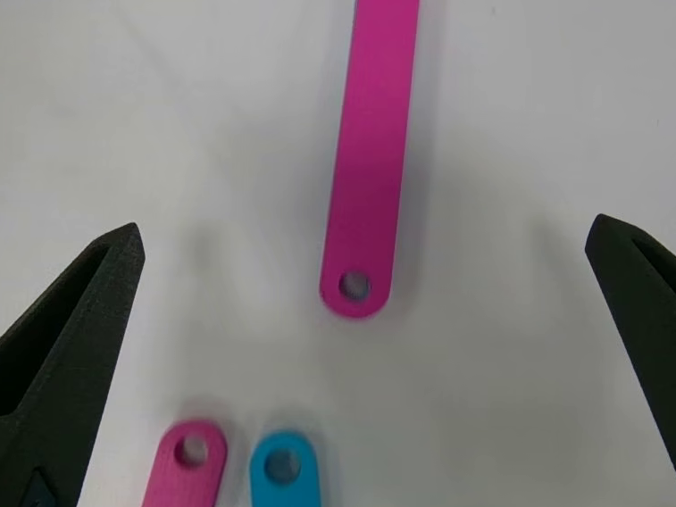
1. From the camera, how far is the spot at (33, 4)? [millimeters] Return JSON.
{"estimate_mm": 189}
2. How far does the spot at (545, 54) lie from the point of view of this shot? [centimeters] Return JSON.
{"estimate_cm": 19.9}
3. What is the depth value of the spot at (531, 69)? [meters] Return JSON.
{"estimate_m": 0.197}
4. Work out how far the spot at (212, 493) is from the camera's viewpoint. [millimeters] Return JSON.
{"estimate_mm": 150}
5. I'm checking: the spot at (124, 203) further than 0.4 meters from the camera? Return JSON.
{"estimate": false}
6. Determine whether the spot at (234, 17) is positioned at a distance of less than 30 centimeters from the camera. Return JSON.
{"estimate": true}
